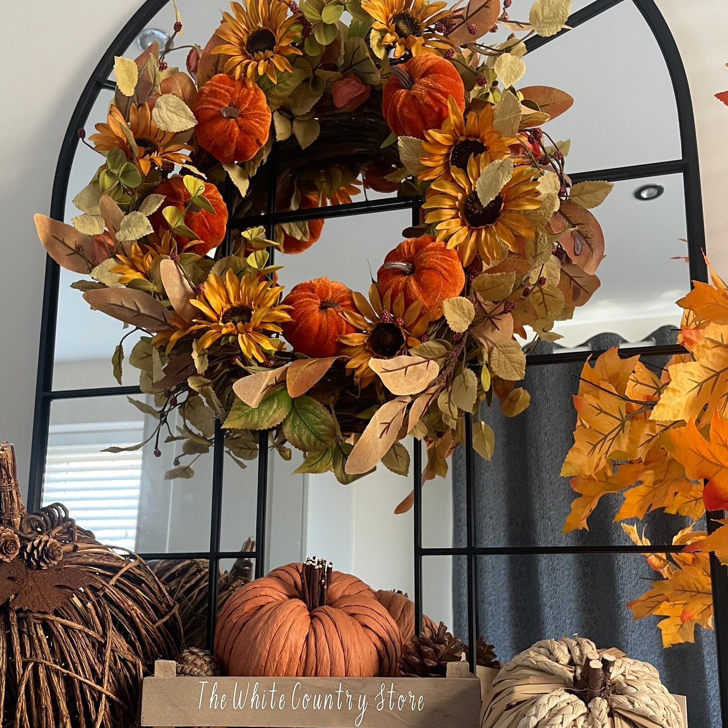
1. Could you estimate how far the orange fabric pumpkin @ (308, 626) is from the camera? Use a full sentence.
The camera is separated from the orange fabric pumpkin @ (308, 626) by 90 centimeters.
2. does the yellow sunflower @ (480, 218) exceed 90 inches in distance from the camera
No.
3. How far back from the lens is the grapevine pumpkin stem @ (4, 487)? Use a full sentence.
Seen from the camera, the grapevine pumpkin stem @ (4, 487) lies at a depth of 94 centimeters.
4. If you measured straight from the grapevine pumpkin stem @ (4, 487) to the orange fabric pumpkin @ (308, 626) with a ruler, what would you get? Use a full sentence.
As the crow flies, the grapevine pumpkin stem @ (4, 487) to the orange fabric pumpkin @ (308, 626) is 27 centimeters.
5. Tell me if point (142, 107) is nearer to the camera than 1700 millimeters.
Yes.
